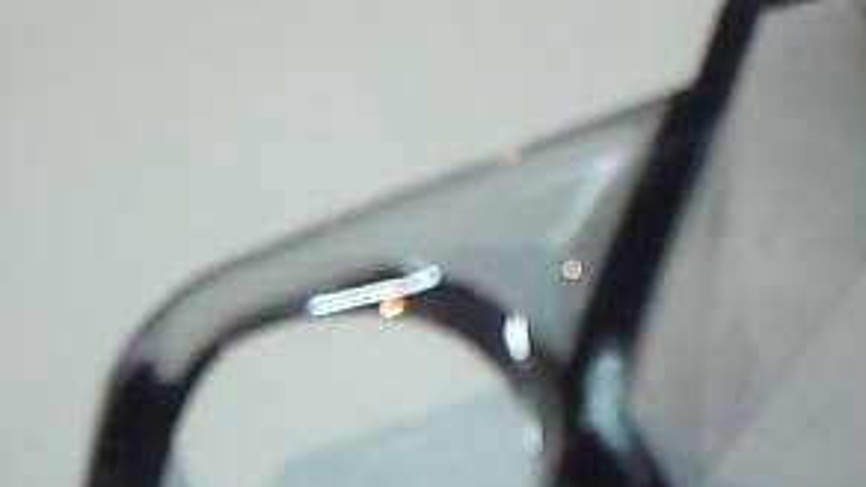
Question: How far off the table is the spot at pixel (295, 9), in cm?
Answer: Its height is 0.0 cm.

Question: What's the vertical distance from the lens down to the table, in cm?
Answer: The camera is at 16.4 cm.

